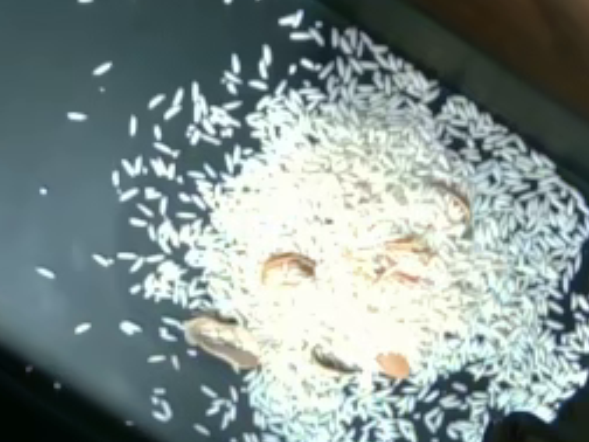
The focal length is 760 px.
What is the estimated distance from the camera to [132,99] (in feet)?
0.81

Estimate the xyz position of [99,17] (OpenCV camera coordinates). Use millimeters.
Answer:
(-64, -66, 241)

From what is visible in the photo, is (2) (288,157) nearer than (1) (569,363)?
Yes

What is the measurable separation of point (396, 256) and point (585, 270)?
0.07 meters

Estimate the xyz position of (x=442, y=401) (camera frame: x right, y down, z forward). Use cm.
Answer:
(5.1, 6.2, 27.2)

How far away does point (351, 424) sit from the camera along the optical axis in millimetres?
271

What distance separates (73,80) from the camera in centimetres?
24.4

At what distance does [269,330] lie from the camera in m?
0.26

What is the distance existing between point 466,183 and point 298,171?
0.184 ft

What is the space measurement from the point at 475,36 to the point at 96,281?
0.496ft

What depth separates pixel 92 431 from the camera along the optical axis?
26.7cm

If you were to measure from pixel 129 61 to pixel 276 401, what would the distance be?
127mm

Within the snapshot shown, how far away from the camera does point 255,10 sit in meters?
0.24

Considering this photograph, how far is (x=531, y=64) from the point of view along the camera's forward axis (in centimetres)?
25.6

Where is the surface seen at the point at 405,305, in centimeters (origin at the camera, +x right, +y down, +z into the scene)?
(3.7, 2.8, 26.3)

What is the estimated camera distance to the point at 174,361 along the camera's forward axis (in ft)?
0.86

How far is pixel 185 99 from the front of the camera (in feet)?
0.81

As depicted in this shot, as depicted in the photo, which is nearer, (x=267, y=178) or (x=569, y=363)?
(x=267, y=178)

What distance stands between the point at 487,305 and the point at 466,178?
4.4 centimetres

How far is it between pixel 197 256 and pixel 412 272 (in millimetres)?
73
